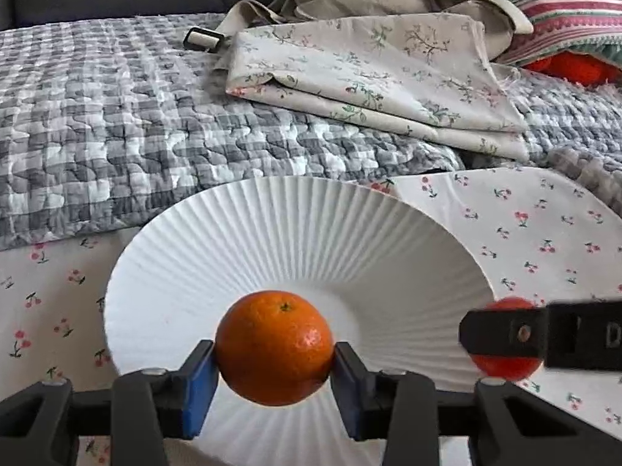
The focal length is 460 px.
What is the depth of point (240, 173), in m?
0.34
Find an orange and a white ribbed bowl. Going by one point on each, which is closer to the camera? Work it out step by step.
Orange: pixel (275, 345), depth: about 12.9 cm
White ribbed bowl: pixel (391, 281), depth: about 27.9 cm
Depths: 12.9 < 27.9
Closer: orange
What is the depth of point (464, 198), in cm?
36.0
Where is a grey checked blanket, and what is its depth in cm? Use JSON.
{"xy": [13, 137], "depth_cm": 31.3}
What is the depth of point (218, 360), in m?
0.14
